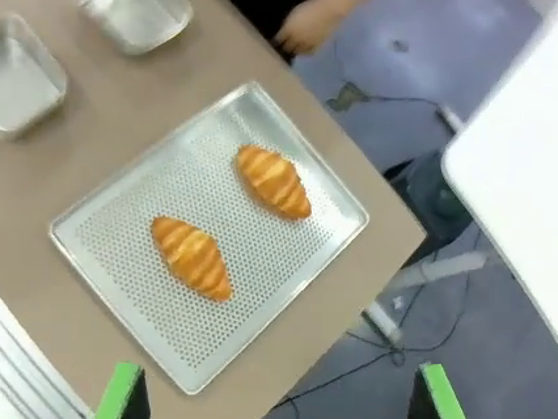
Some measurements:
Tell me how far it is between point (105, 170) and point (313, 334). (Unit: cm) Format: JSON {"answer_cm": 39.5}
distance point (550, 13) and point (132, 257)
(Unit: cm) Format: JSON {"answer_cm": 363.9}
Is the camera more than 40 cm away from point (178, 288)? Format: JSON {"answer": true}
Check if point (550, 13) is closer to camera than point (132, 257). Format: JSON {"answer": false}
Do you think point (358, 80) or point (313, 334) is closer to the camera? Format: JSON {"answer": "point (313, 334)"}
